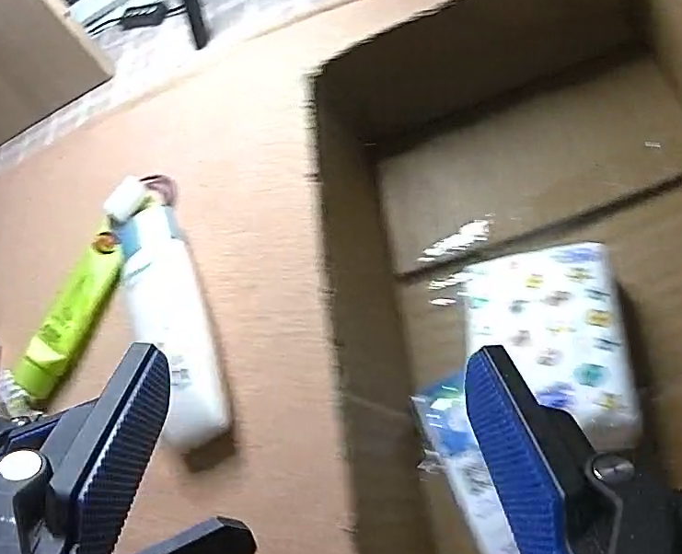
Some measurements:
Measured from the camera, pixel 668,175 is 20.8 cm away.
Pixel 671,307 has a depth from the camera of 19.3 cm.
The camera is separated from pixel 117,55 by 49.1 cm.
The camera sees pixel 314,111 at a depth of 23.5 cm.
The segment joining pixel 253,75 and pixel 314,111 has a length of 15.7 cm.
